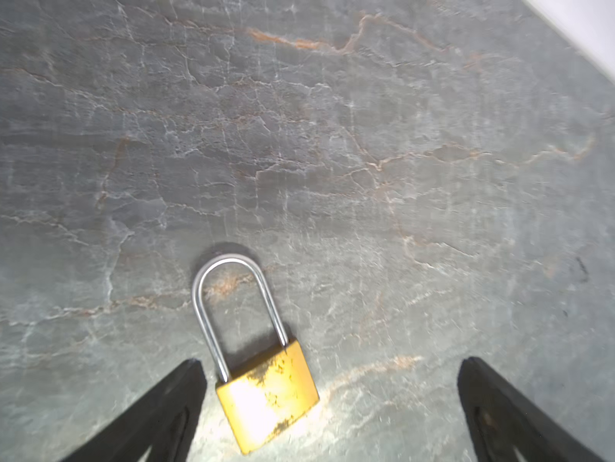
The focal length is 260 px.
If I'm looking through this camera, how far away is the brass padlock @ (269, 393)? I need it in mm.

174

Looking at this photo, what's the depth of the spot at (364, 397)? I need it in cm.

21.3

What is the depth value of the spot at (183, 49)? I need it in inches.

6.8

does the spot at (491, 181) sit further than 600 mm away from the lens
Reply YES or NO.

NO

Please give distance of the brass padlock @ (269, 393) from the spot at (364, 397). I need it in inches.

3.4

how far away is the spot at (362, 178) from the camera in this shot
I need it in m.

0.216

